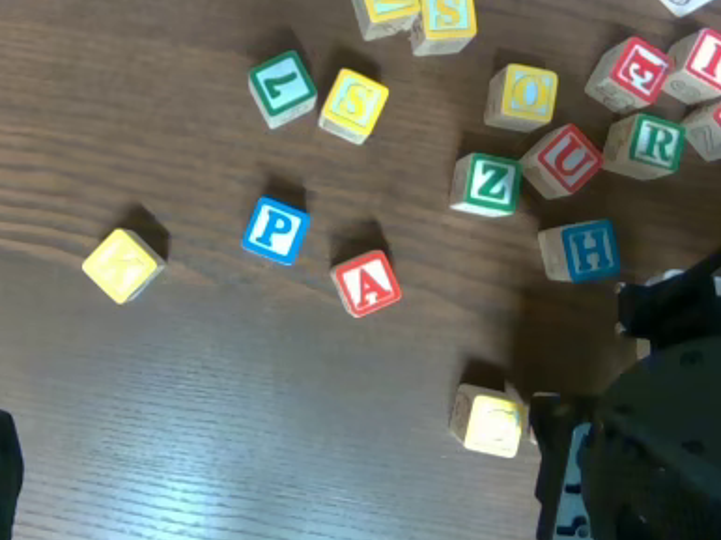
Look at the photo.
How far from the camera would you say the yellow cube at 352,111 is? Measure in centimetres. Leave out the unit.
33.9
how far ahead along the gripper direction is the block at 124,266
Measure in centimetres. Leave out the unit.
21.7
What lateral offset do the fingertips have to make up to be aligned with the yellow cube at 352,111? Measure in centimetres.
3.2 to the right
